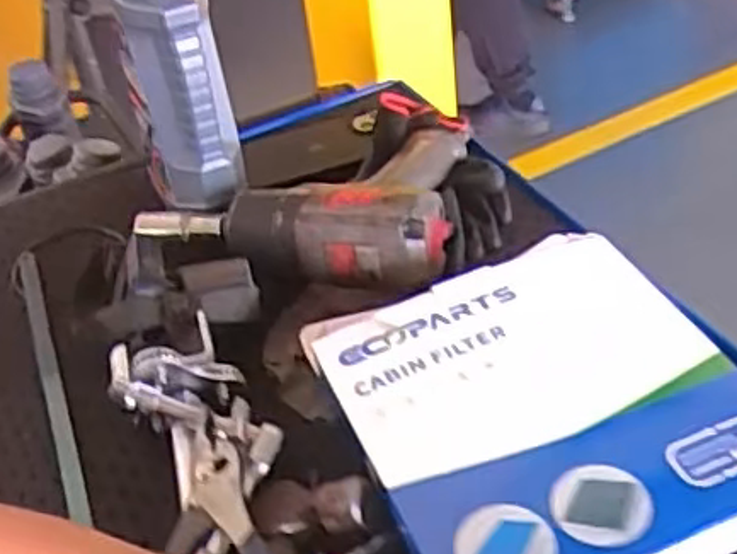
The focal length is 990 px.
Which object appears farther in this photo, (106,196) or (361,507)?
(106,196)

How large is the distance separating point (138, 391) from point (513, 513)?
0.775 feet

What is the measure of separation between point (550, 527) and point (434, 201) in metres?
0.29

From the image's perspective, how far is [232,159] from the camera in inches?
30.83

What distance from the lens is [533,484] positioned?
0.51m

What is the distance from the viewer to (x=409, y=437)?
549 mm

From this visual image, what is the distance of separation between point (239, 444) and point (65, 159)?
22.94 inches

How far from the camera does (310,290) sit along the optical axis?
0.71 metres

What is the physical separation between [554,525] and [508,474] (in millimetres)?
40

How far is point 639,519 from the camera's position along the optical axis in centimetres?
48.6

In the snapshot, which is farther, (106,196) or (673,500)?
(106,196)

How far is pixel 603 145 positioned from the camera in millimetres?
2643

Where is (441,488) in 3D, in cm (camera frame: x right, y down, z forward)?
(3.9, 11.1, 52.0)

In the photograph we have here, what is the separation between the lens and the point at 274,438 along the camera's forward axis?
59.8cm

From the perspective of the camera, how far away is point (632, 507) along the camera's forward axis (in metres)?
0.49

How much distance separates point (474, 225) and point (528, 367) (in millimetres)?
205

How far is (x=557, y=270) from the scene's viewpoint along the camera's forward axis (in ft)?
2.06

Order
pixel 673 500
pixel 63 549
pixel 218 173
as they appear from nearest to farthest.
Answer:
pixel 63 549 → pixel 673 500 → pixel 218 173

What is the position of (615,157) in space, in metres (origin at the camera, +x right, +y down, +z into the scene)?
(0.666, -0.321, 2.659)

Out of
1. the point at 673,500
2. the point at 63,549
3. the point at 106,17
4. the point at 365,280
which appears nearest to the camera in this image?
the point at 63,549

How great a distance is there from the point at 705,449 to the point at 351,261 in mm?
284

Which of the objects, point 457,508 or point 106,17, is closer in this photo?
point 457,508

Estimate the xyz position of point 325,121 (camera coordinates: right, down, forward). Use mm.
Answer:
(-39, -143, 923)
